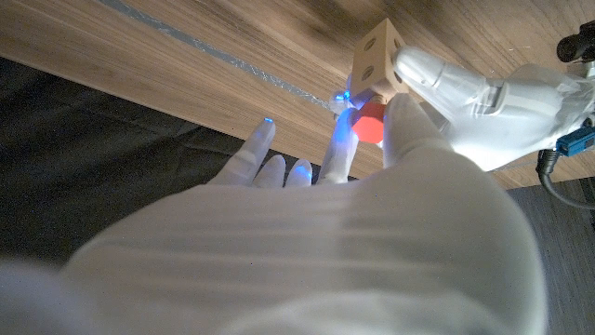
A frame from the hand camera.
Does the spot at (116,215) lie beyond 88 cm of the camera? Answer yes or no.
no
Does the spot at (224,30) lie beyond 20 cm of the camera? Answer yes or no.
yes
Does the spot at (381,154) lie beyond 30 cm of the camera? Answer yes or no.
yes
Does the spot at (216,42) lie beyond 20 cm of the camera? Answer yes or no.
yes
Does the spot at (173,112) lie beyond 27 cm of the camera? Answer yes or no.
yes
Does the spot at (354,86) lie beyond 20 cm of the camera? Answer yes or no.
no
